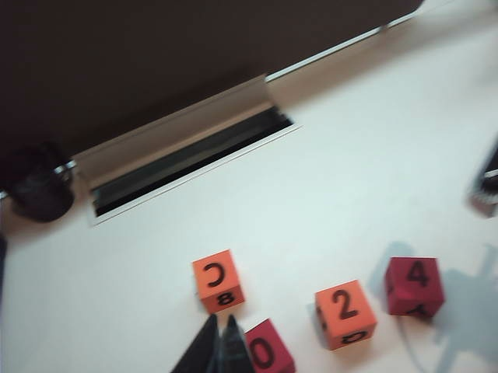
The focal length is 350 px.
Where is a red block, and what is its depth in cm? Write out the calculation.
Pixel: (414, 287)
Opposite edges: (414, 257), (414, 315)
Span in pixels = 315 - 257 = 58 px
Actual span: about 6.6 cm
Distance from the camera = focal length * actual span / span in pixels = 350 * 6.6 / 58 = 39.8 cm
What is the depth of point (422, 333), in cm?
40.3
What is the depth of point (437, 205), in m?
0.504
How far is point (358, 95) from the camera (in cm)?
67.6
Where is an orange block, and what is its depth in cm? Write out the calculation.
Pixel: (348, 320)
Opposite edges: (336, 286), (355, 341)
Span in pixels = sqrt((355 - 336)^2 + (341 - 286)^2) = 58 px
Actual span: about 6.3 cm
Distance from the camera = focal length * actual span / span in pixels = 350 * 6.3 / 58 = 38.0 cm
